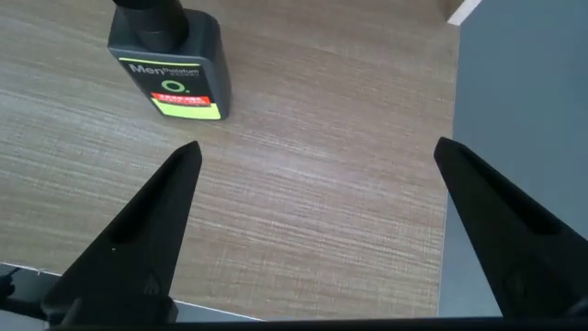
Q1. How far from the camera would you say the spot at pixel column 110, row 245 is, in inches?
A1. 2.9in

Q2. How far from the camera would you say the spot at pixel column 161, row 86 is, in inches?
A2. 8.9in

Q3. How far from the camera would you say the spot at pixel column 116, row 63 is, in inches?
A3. 11.5in

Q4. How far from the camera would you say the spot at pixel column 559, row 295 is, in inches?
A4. 2.5in

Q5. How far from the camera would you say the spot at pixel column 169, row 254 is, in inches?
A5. 3.5in

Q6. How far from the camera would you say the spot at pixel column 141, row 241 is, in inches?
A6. 3.0in

